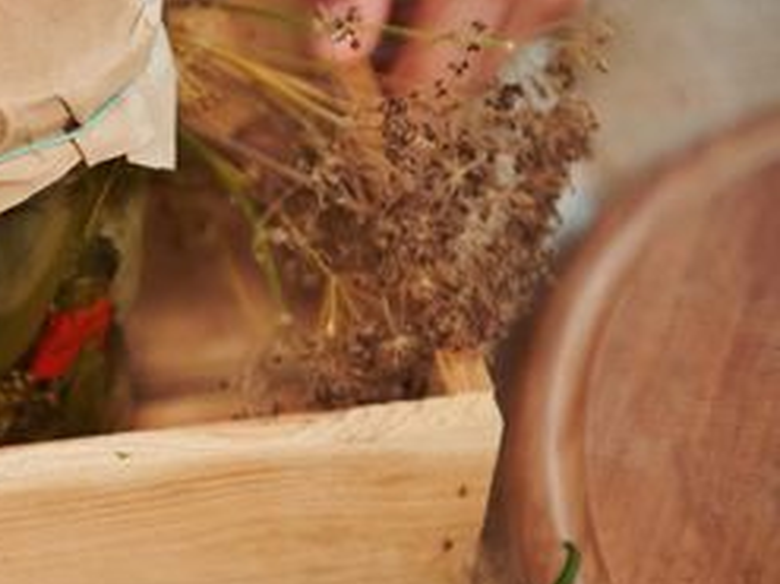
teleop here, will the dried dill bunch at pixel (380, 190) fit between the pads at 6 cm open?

no

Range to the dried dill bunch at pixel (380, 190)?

84.5 cm

